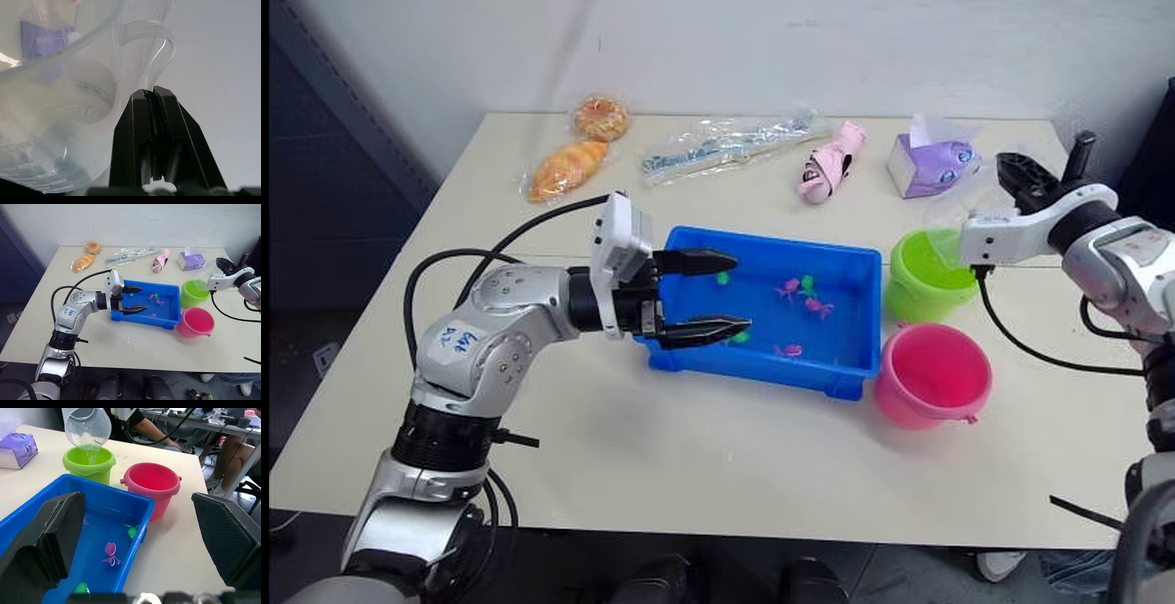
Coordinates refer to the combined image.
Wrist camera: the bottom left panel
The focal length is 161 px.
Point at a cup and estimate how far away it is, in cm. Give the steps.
Position in the image: (88, 426)
Endpoints: (65, 429), (111, 429)
Size in the image = 111 - 65 = 46 px
Real size: about 9.3 cm
Depth = focal length * real size / size in the image = 161 * 9.3 / 46 = 32.6 cm
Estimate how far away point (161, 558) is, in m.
0.28
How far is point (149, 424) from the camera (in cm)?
93.8
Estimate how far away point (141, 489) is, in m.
0.29
